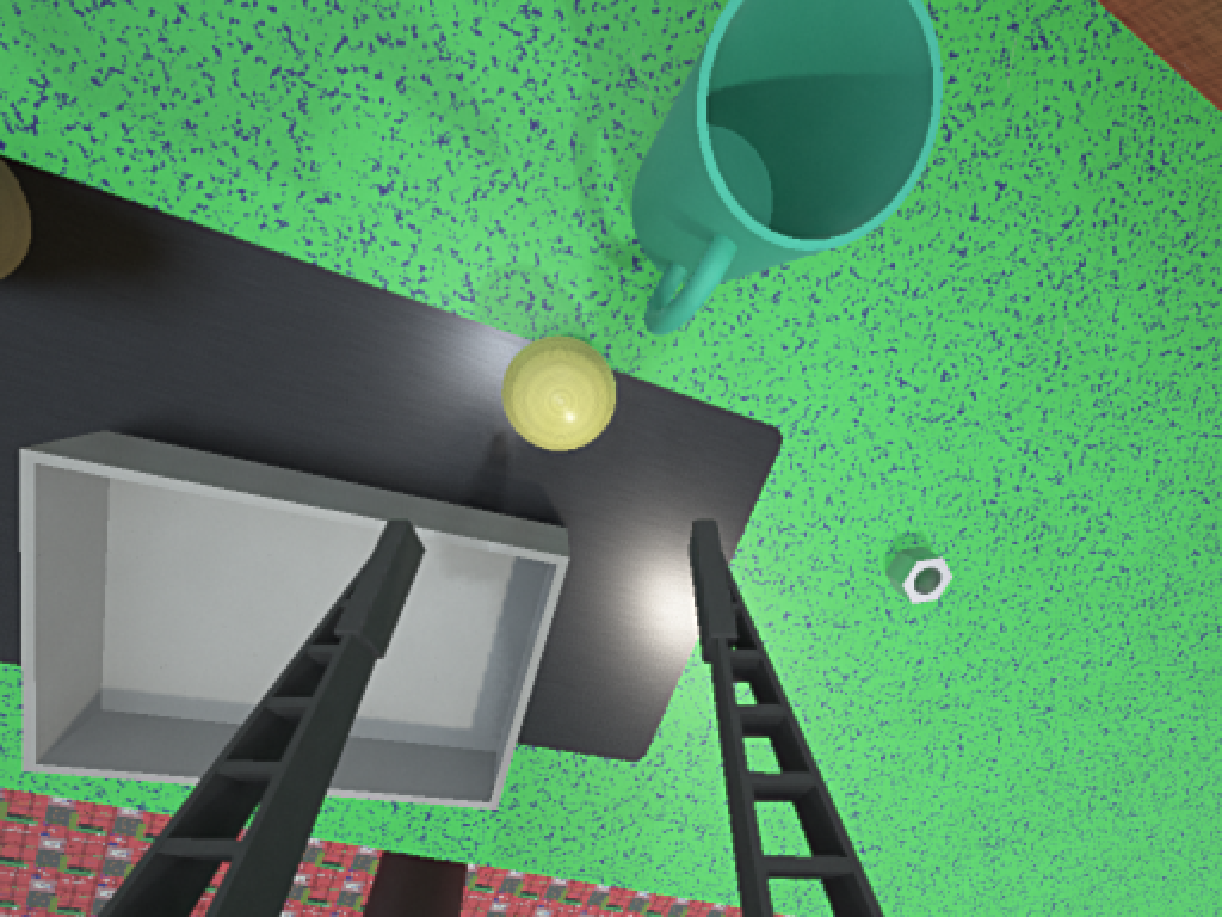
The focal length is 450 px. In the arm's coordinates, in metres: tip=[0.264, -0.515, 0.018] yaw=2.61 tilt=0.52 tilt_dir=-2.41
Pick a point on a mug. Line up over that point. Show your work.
Mug: at (786, 142)
Where the gripper would land: (551, 448)
Offset right in the image ≈ 0.117 m
Offset up in the image ≈ 0.138 m
Image right, in the arm's axes = (cos(yaw), sin(yaw)) = (cos(2.61), sin(2.61)) = (-0.862, 0.507)
Image up, in the arm's axes = (-sin(yaw), cos(yaw)) = (-0.507, -0.862)
Move = offset right · image right + offset up · image up = 0.117 · (-0.862, 0.507) + 0.138 · (-0.507, -0.862) = (-0.171, -0.060) m
New position = tip + move = (0.264, -0.515) + (-0.171, -0.060) = (0.093, -0.575) m
Distance to move = √((-0.171)² + (-0.060)²) = 0.181 m
Already lined up (within 0.02 m)? 0.181 ≥ 0.02, so no
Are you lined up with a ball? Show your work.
Ball: at (559, 392)
Where the gripper would land: (551, 448)
Offset right in the image ≈ 0.005 m
Offset up in the image ≈ 0.029 m
Image right, in the arm's axes = (cos(yaw), sin(yaw)) = (cos(2.61), sin(2.61)) = (-0.862, 0.507)
Image up, in the arm's axes = (-sin(yaw), cos(yaw)) = (-0.507, -0.862)
Move = offset right · image right + offset up · image up = 0.005 · (-0.862, 0.507) + 0.029 · (-0.507, -0.862) = (-0.019, -0.022) m
New position = tip + move = (0.264, -0.515) + (-0.019, -0.022) = (0.245, -0.537) m
Distance to move = √((-0.019)² + (-0.022)²) = 0.029 m
Lined up (within 0.02 m)? 0.029 ≥ 0.02, so no
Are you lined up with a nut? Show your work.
Nut: at (927, 581)
Where the gripper would land: (551, 448)
Offset right in the image ≈ 0.256 m
Offset up in the image ≈ -0.118 m
Image right, in the arm's axes = (cos(yaw), sin(yaw)) = (cos(2.61), sin(2.61)) = (-0.862, 0.507)
Image up, in the arm's axes = (-sin(yaw), cos(yaw)) = (-0.507, -0.862)
Move = offset right · image right + offset up · image up = 0.256 · (-0.862, 0.507) + (-0.118) · (-0.507, -0.862) = (-0.161, 0.232) m
New position = tip + move = (0.264, -0.515) + (-0.161, 0.232) = (0.103, -0.283) m
Distance to move = √((-0.161)² + 0.232²) = 0.282 m
Lined up (within 0.02 m)? 0.282 ≥ 0.02, so no
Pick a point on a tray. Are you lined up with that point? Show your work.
Tray: at (235, 600)
Where the gripper would land: (551, 448)
Offset right in the image ≈ -0.184 m
Offset up in the image ≈ -0.091 m
Image right, in the arm's axes = (cos(yaw), sin(yaw)) = (cos(2.61), sin(2.61)) = (-0.862, 0.507)
Image up, in the arm's axes = (-sin(yaw), cos(yaw)) = (-0.507, -0.862)
Move = offset right · image right + offset up · image up = -0.184 · (-0.862, 0.507) + (-0.091) · (-0.507, -0.862) = (0.205, -0.015) m
New position = tip + move = (0.264, -0.515) + (0.205, -0.015) = (0.469, -0.530) m
Distance to move = √(0.205² + (-0.015)²) = 0.206 m
Lined up (within 0.02 m)? 0.206 ≥ 0.02, so no
